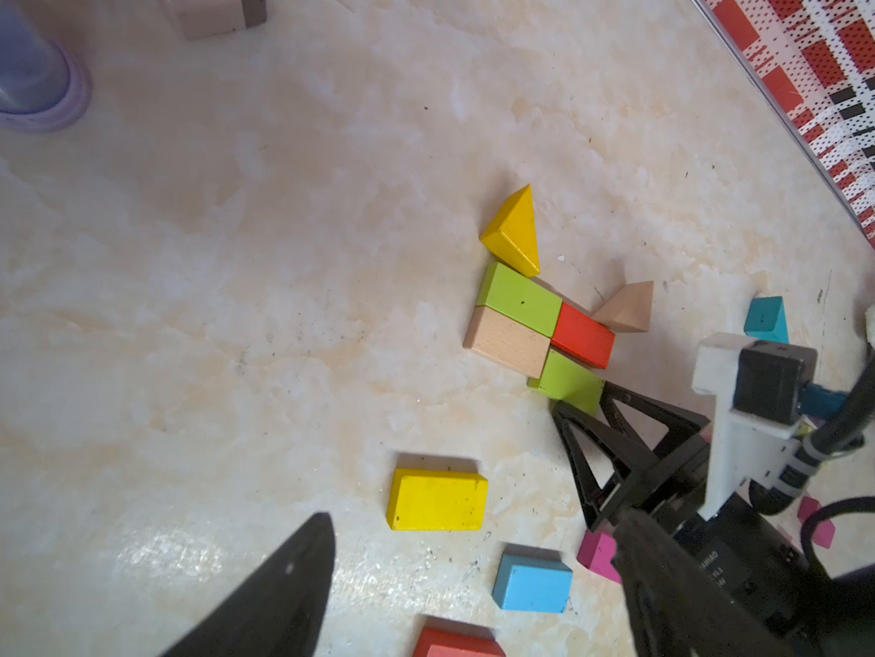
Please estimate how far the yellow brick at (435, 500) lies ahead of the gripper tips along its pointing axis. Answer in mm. That'd be 94 millimetres.
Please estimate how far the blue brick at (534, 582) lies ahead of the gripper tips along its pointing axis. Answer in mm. That'd be 93 millimetres.
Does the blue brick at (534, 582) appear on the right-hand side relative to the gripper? yes
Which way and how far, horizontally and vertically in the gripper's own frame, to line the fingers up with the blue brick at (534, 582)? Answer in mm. Move the gripper 41 millimetres right and 180 millimetres down.
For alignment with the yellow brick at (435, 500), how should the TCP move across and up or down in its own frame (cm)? It's 2.5 centimetres left and 10.4 centimetres down.
